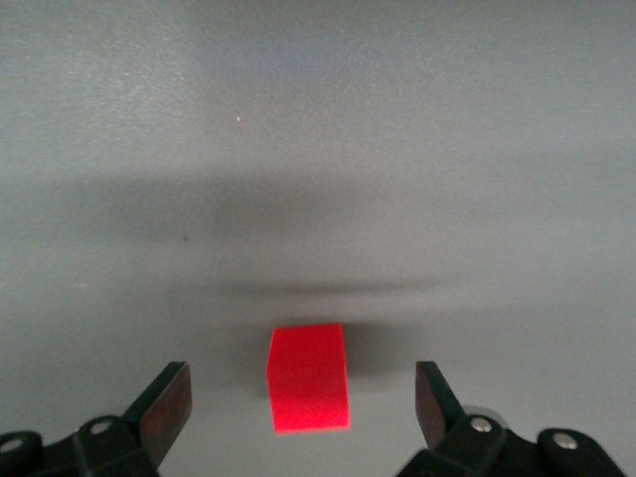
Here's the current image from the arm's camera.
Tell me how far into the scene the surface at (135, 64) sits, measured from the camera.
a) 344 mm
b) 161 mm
b
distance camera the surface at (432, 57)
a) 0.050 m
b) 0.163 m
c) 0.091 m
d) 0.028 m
b
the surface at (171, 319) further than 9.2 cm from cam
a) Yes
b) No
a
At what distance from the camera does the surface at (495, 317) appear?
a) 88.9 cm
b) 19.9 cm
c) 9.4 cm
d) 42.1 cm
b
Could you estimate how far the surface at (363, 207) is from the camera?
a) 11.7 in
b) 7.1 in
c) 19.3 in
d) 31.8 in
b
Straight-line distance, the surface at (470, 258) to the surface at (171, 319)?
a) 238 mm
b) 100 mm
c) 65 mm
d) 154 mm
d
